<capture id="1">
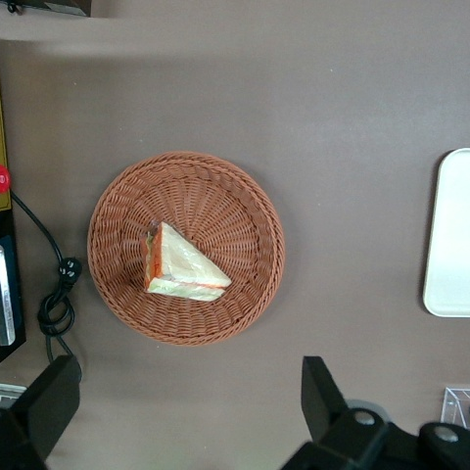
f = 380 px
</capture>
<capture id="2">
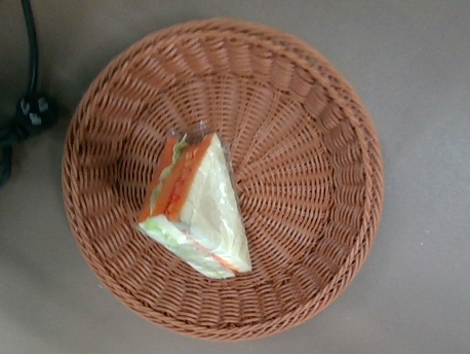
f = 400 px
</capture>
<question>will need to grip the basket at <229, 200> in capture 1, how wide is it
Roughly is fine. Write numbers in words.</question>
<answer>twenty-nine centimetres</answer>
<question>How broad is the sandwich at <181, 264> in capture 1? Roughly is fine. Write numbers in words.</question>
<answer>twelve centimetres</answer>
